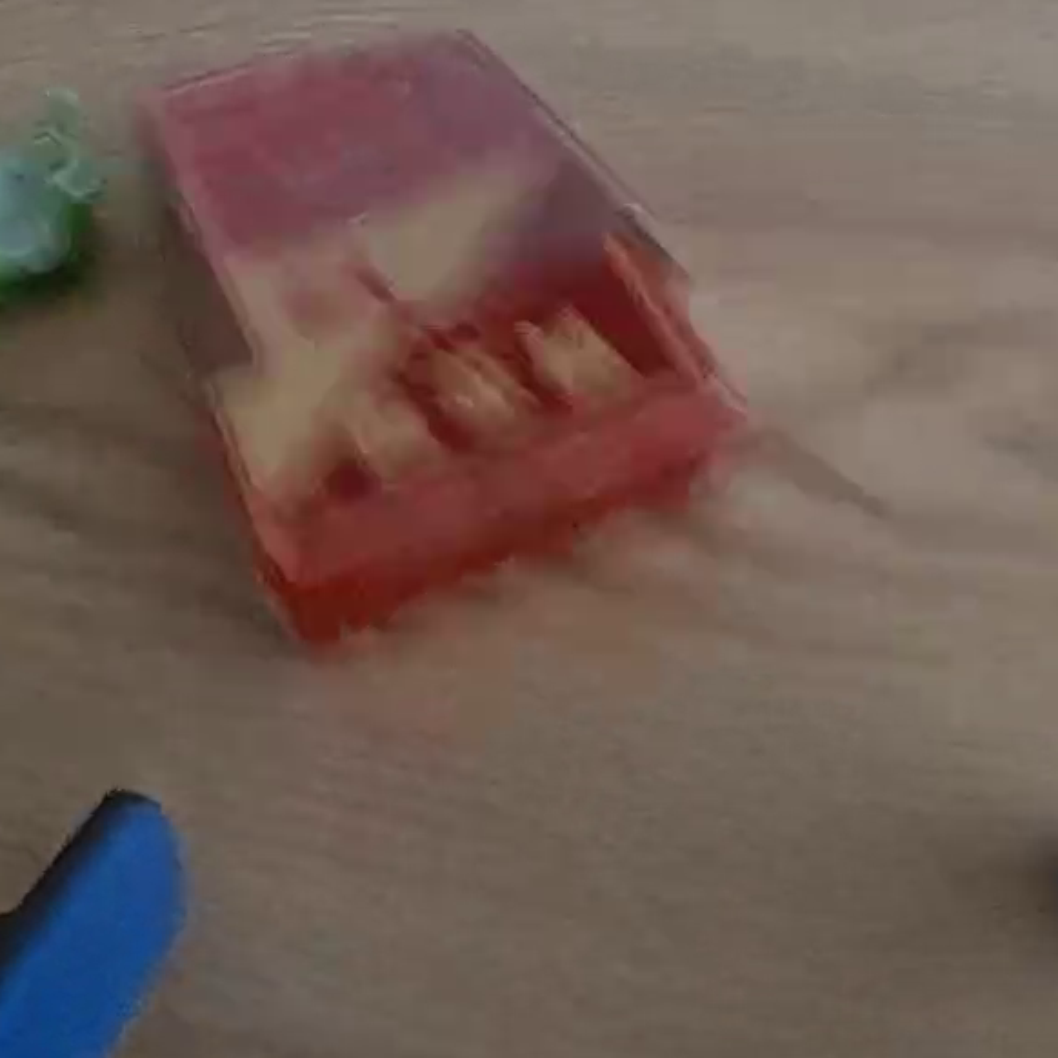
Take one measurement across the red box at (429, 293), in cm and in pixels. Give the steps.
True size ≈ 5.8 cm
Endpoints: (203, 386), (635, 209)
Size in the image = √((635 − 203)² + (386 − 209)²) = 467 px
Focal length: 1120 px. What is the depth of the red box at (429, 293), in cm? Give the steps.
Depth = focal length × true size / size in the image = 1120 × 5.8 / 467 = 13.9 cm
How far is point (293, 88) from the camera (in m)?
0.16
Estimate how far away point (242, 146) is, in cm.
14.8
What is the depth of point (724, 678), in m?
0.13
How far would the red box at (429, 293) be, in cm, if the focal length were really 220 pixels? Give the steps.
Depth = focal length × true size / size in the image = 220 × 5.8 / 467 = 2.7 cm
